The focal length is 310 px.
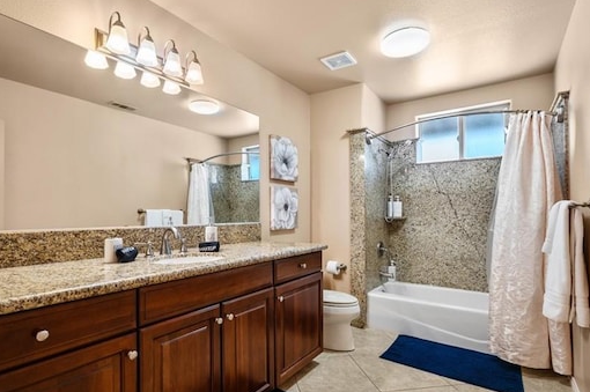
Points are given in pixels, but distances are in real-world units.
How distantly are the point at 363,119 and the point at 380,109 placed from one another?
592mm

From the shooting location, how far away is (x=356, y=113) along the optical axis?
10.4 feet

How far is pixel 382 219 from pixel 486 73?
1640 millimetres

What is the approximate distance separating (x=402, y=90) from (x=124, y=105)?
269cm

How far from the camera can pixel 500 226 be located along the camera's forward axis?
2485mm

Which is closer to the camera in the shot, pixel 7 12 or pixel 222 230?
pixel 7 12

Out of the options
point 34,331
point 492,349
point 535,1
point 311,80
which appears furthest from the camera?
point 311,80

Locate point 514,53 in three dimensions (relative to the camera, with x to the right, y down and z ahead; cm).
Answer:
(171, -111, 265)

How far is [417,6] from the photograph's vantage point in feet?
6.68

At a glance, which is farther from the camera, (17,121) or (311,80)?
(311,80)

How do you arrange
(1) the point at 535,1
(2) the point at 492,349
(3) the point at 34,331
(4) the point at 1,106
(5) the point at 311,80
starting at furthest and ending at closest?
(5) the point at 311,80 → (2) the point at 492,349 → (1) the point at 535,1 → (4) the point at 1,106 → (3) the point at 34,331

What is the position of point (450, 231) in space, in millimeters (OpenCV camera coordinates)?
(1610, 386, 3358)

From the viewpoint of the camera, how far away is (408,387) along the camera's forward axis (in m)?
2.01

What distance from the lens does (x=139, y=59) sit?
5.64 feet

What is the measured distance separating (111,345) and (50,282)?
291mm

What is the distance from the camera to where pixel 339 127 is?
10.6 ft

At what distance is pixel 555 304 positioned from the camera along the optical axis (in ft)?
5.60

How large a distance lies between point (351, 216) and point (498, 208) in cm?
117

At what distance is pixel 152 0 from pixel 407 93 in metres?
2.57

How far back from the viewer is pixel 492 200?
10.5ft

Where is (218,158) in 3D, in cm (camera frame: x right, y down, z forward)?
(-58, -27, 231)

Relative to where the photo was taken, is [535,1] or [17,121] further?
[535,1]

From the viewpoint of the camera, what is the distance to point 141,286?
1101mm
